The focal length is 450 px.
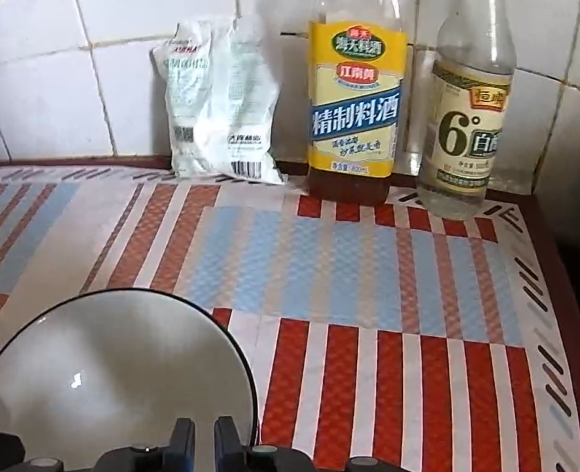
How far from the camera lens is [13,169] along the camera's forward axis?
0.464 m

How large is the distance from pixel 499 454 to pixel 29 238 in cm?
41.5

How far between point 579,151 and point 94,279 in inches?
18.66

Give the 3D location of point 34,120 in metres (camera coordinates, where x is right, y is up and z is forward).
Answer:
(-0.280, 0.145, 0.453)

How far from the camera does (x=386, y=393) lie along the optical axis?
26.9 centimetres

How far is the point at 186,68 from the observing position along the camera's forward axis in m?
0.385

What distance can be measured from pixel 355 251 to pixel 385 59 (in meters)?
0.151

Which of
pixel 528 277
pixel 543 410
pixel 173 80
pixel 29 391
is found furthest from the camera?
pixel 173 80

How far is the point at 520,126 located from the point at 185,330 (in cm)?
38.6

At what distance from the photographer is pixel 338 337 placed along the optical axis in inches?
11.78

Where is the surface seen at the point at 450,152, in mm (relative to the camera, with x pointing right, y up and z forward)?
(133, 73, 359)

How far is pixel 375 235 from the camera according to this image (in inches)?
14.86

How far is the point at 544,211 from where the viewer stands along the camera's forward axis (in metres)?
0.447

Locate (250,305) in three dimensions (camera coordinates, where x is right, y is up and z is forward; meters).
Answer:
(-0.028, -0.048, 0.317)

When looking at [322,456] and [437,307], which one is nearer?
[322,456]

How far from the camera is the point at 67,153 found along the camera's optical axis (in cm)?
48.1

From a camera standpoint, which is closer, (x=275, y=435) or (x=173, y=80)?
(x=275, y=435)

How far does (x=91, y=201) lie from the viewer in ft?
1.341

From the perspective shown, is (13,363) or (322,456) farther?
(322,456)

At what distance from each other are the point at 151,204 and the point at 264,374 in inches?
8.01

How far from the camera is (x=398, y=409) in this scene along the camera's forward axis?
0.261 m

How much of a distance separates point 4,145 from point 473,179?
511mm

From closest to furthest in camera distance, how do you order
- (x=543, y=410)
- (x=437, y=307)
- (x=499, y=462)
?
(x=499, y=462)
(x=543, y=410)
(x=437, y=307)
